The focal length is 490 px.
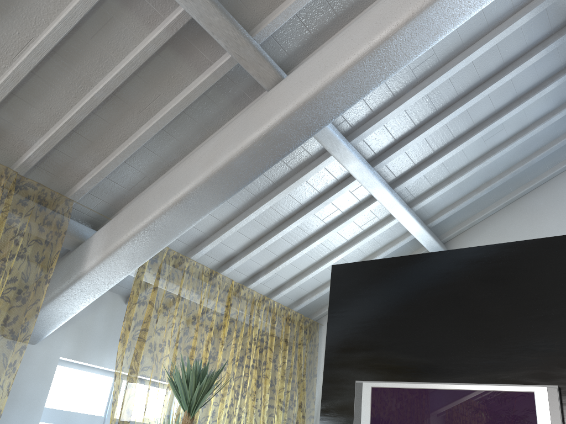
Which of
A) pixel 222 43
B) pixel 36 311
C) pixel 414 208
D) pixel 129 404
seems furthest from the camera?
pixel 129 404

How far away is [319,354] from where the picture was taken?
19.4ft

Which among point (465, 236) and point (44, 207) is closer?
point (465, 236)

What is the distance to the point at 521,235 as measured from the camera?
16.8 ft

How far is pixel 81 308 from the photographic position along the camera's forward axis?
387 cm

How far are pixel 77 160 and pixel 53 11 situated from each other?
1.10 metres

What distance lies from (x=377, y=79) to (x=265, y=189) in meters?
1.60

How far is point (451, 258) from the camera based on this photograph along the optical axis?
3.67 m

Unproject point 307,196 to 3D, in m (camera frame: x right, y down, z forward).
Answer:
(0.22, -0.14, 4.47)

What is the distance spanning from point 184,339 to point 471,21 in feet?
29.4

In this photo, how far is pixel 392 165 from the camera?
14.6 feet

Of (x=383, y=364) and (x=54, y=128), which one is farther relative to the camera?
(x=383, y=364)

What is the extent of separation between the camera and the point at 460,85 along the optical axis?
13.0ft

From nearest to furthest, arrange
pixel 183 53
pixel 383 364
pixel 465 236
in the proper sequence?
pixel 183 53 → pixel 383 364 → pixel 465 236

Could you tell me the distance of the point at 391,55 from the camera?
2.87 meters

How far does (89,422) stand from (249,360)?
7649 mm

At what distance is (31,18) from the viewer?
2.76 m

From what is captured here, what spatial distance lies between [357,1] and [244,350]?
10.0m

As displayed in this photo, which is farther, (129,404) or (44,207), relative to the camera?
(129,404)

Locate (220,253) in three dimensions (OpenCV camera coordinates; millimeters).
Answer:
(-603, 405, 4757)

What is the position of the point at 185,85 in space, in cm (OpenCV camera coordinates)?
(-66, -86, 332)

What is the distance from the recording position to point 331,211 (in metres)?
4.72

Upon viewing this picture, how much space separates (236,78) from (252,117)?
1.35 feet
